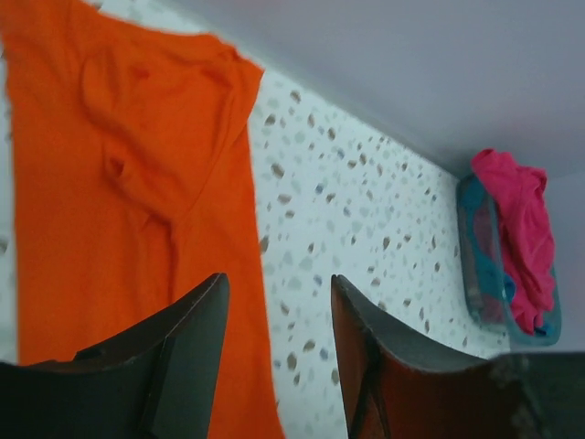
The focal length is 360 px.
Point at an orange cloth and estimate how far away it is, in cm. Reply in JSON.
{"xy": [132, 173], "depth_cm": 33.1}
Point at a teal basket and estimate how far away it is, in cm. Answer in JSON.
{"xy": [488, 285], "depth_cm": 62.7}
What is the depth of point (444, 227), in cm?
68.2
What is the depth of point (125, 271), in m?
0.32
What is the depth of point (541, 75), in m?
0.49
